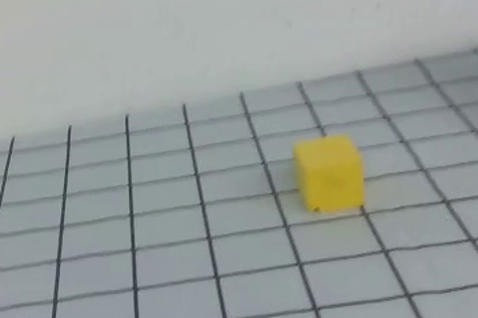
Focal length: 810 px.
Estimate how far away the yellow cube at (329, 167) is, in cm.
51.2
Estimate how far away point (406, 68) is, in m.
0.679
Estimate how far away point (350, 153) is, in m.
0.499
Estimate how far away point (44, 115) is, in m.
0.681
